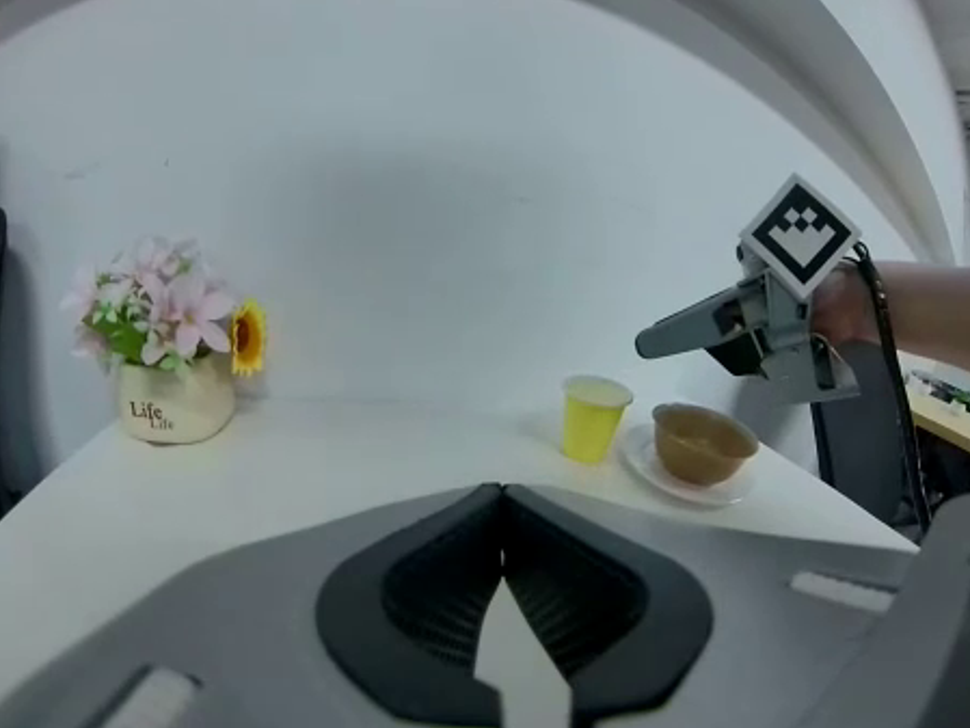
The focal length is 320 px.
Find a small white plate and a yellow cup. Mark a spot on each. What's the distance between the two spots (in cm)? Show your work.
Small white plate: at (638, 463), depth ≈ 31.1 cm
Yellow cup: at (593, 420), depth ≈ 30.8 cm
Offset across the image ≈ 7.3 cm
Depth offset = 31.1 - 30.8 = 0.3 cm
Straight-line distance = √(offset across the image² + depth offset²) = √(7.3² + 0.3²) = 7.3 cm
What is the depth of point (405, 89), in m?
0.32
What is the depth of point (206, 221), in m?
0.29
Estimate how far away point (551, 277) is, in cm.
41.6
